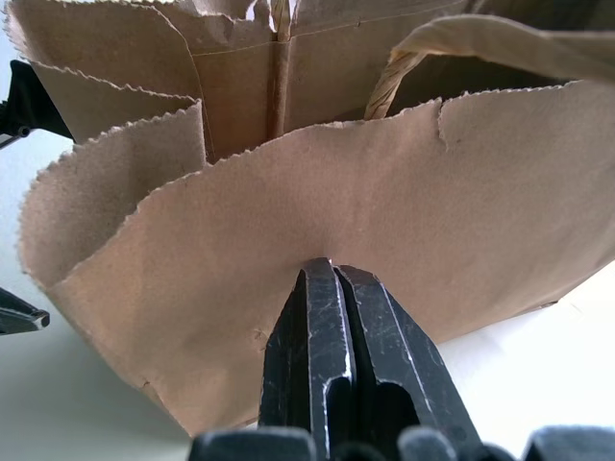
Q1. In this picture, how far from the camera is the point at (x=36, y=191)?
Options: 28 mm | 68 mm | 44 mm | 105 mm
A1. 68 mm

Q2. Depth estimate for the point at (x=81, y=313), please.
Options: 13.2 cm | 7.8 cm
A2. 7.8 cm

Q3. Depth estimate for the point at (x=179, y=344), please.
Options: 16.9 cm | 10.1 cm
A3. 10.1 cm

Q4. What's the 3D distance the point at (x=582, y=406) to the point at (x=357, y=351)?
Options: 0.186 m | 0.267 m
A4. 0.186 m

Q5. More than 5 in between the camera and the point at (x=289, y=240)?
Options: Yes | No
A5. No

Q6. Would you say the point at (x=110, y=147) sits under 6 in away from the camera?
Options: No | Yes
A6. Yes

